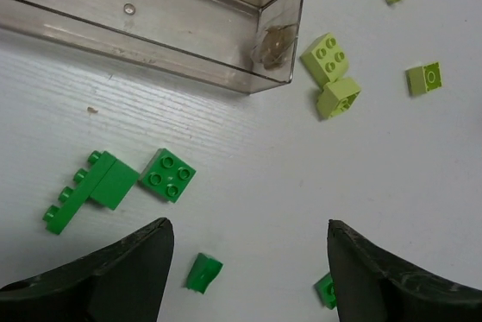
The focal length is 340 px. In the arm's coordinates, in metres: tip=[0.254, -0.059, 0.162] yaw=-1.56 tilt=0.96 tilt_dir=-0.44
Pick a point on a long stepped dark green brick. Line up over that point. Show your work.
Long stepped dark green brick: at (82, 190)
Spot straight below the gripper: (160, 200)
Error right in the image ≈ -0.060 m
Error up in the image ≈ 0.012 m
Image right, in the arm's axes = (cos(yaw), sin(yaw)) = (cos(-1.56), sin(-1.56)) = (0.011, -1.000)
Image up, in the arm's axes = (-sin(yaw), cos(yaw)) = (1.000, 0.011)
Move = error right × image right + error up × image up = -0.060 × (0.011, -1.000) + 0.012 × (1.000, 0.011) = (0.011, 0.060) m
Goal = tip + move = (0.254, -0.059) + (0.011, 0.060) = (0.265, 0.001) m
Distance to move = √(0.011² + 0.060²) = 0.061 m
Already lined up (within 0.02 m)? 0.061 ≥ 0.02, so no
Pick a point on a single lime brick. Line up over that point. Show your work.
Single lime brick: at (424, 77)
Spot straight below the gripper: (160, 200)
Error right in the image ≈ 0.301 m
Error up in the image ≈ 0.135 m
Image right, in the arm's axes = (cos(yaw), sin(yaw)) = (cos(-1.56), sin(-1.56)) = (0.011, -1.000)
Image up, in the arm's axes = (-sin(yaw), cos(yaw)) = (1.000, 0.011)
Move = error right × image right + error up × image up = 0.301 × (0.011, -1.000) + 0.135 × (1.000, 0.011) = (0.138, -0.300) m
Goal = tip + move = (0.254, -0.059) + (0.138, -0.300) = (0.392, -0.359) m
Distance to move = √(0.138² + (-0.300)²) = 0.330 m
Already lined up (within 0.02 m)? 0.330 ≥ 0.02, so no
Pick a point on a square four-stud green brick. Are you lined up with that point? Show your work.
Square four-stud green brick: at (168, 173)
Spot straight below the gripper: (160, 200)
Error right in the image ≈ 0.001 m
Error up in the image ≈ 0.022 m
Image right, in the arm's axes = (cos(yaw), sin(yaw)) = (cos(-1.56), sin(-1.56)) = (0.011, -1.000)
Image up, in the arm's axes = (-sin(yaw), cos(yaw)) = (1.000, 0.011)
Move = error right × image right + error up × image up = 0.001 × (0.011, -1.000) + 0.022 × (1.000, 0.011) = (0.022, -0.001) m
Goal = tip + move = (0.254, -0.059) + (0.022, -0.001) = (0.276, -0.060) m
Distance to move = √(0.022² + (-0.001)²) = 0.022 m
Lined up (within 0.02 m)? 0.022 ≥ 0.02, so no
